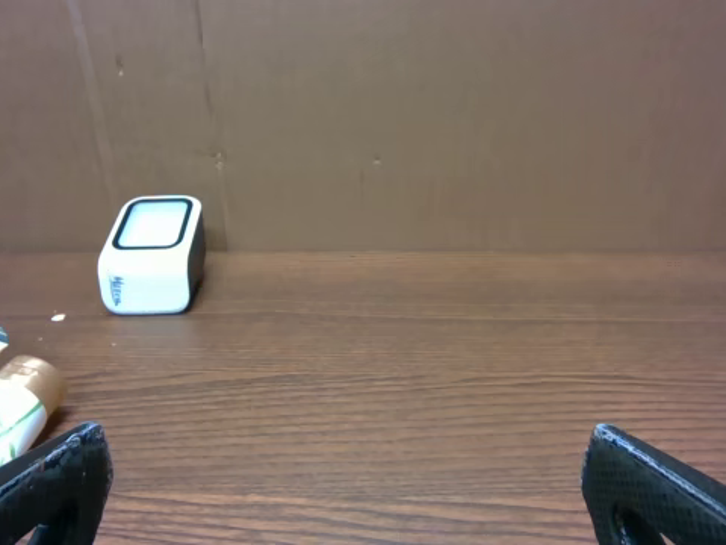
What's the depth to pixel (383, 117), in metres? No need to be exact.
0.58 metres
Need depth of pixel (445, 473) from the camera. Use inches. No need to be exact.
12 inches
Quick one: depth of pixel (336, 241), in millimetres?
646 millimetres
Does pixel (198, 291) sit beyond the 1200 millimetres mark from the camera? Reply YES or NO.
NO
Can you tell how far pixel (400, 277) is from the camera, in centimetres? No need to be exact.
57 centimetres
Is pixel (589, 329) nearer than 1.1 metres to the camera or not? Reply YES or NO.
YES
